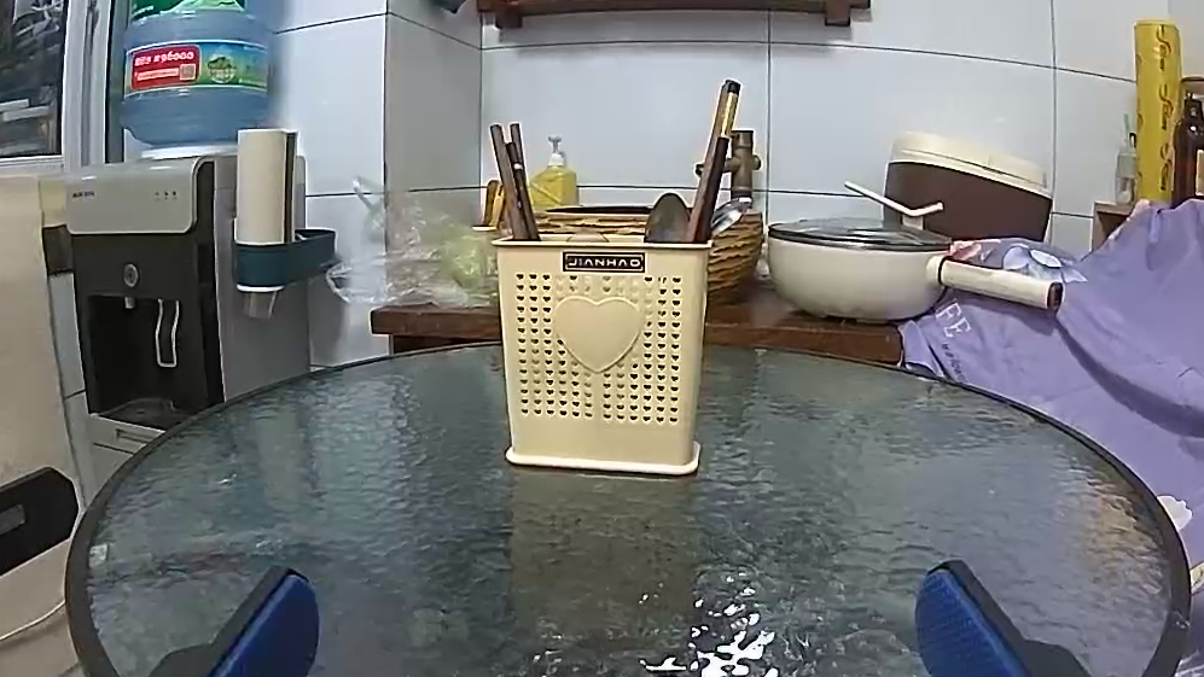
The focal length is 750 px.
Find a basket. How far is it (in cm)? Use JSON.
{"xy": [598, 327], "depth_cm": 48.7}
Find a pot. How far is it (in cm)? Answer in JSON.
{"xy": [872, 273], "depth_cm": 97.7}
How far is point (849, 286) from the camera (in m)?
0.996
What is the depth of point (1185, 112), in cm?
94.8
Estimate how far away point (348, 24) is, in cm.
110.4
